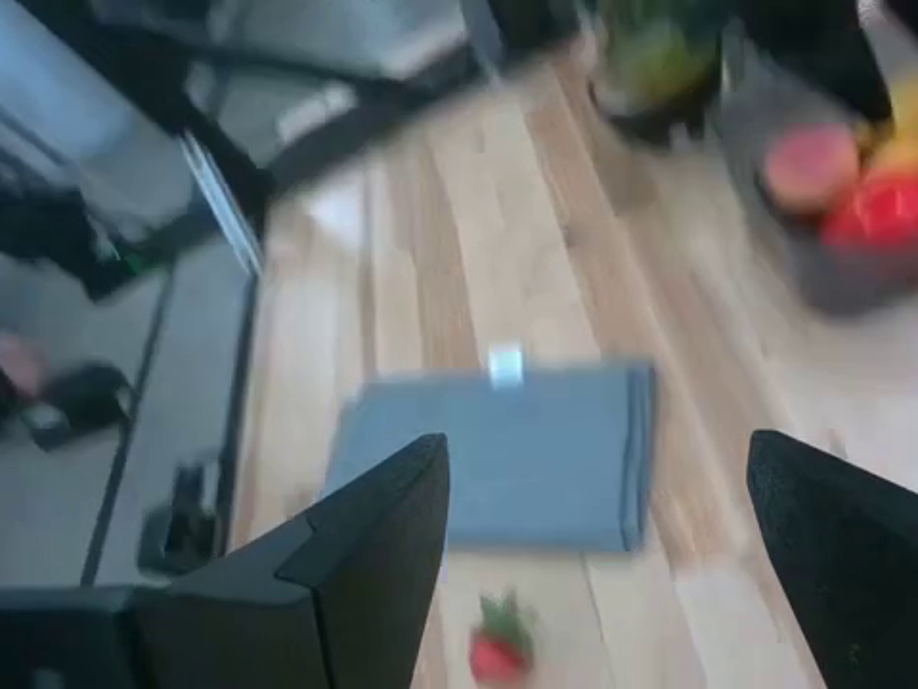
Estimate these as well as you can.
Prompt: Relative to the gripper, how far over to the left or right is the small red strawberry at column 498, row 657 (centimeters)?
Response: left 3.3

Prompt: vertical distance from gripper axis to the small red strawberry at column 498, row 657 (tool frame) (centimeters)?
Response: down 19.6

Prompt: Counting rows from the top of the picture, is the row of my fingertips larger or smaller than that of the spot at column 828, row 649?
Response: smaller

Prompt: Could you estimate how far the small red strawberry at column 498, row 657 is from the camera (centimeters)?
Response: 30.8

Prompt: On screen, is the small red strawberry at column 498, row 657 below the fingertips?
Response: yes

